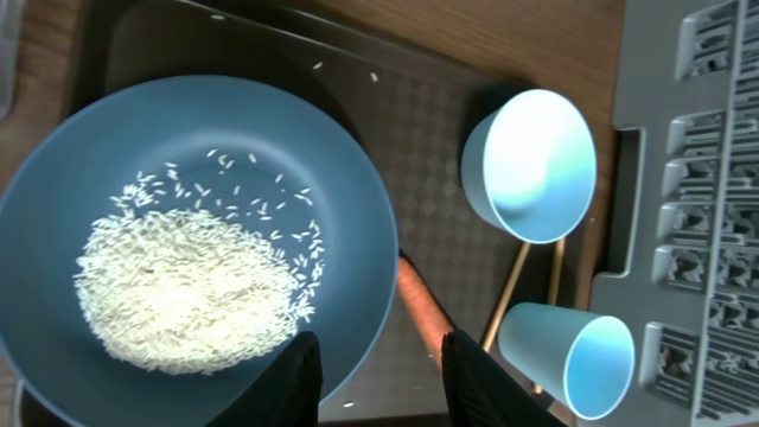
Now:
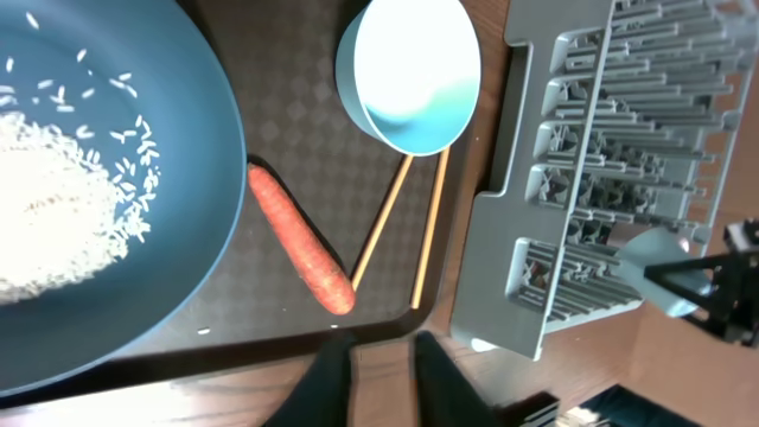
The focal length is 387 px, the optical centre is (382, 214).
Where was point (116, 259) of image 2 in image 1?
[289, 336]
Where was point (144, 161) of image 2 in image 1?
[313, 256]
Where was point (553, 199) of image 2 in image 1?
[682, 278]
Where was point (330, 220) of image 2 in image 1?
[456, 302]
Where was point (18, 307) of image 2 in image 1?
[222, 374]
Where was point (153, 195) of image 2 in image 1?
[318, 283]
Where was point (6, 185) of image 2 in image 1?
[226, 278]
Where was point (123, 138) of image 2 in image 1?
[300, 238]
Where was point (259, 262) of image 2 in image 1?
[395, 342]
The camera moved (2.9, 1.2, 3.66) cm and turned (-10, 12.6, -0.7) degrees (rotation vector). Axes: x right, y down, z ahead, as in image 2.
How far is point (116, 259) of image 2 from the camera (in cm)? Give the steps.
In image 1: (289, 336)
Lens distortion: small
Corrected for the turn = (289, 336) rotated by (10, -12.6, 0.7) degrees = (197, 270)
Parallax in x = 197 - 116 = 81 px
Pixels from centre = 197 - 382 = -185 px
Depth = (focal length × move right - pixels from centre × move ahead) / parallax = (387 × 2.9 - (-185) × 3.66) / 81 = (1122.3 - (-677.1)) / 81 = 1799.4 / 81 = 22.2 cm
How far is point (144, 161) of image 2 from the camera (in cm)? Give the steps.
In image 1: (313, 256)
Lens distortion: small
Corrected for the turn = (313, 256) rotated by (10, -12.6, 0.7) degrees = (220, 187)
Parallax in x = 220 - 144 = 76 px
Pixels from centre = 220 - 382 = -162 px
Depth = (focal length × move right - pixels from centre × move ahead) / parallax = (387 × 2.9 - (-162) × 3.66) / 76 = (1122.3 - (-592.92)) / 76 = 1715.22 / 76 = 22.6 cm
